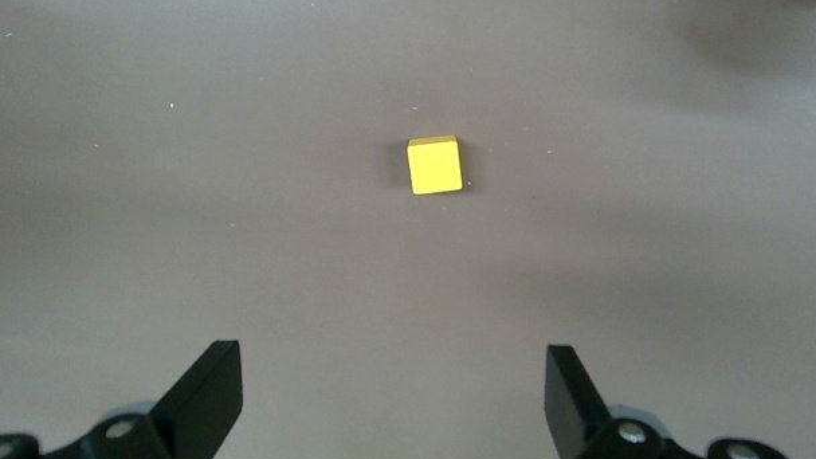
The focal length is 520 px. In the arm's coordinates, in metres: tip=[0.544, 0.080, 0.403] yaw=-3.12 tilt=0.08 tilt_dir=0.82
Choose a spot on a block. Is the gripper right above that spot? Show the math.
Block: pixel (436, 167)
Going straight down, the gripper lands at: (437, 167)
Gap right in the picture ≈ -0.001 m
Gap up in the picture ≈ 0.000 m
Picture right, in the arm's axes = (cos(yaw), sin(yaw)) = (cos(-3.12), sin(-3.12)) = (-1.000, -0.022)
Picture up, in the arm's axes = (-sin(yaw), cos(yaw)) = (0.022, -1.000)
Move = gap right × picture right + gap up × picture up = -0.001 × (-1.000, -0.022) + 0.000 × (0.022, -1.000) = (0.001, 0.000) m
Target = tip + move = (0.544, 0.080) + (0.001, 0.000) = (0.545, 0.080) m
Distance to move = √(0.001² + 0.000²) = 0.001 m
Lined up (within 0.02 m)? 0.001 < 0.02, so yes
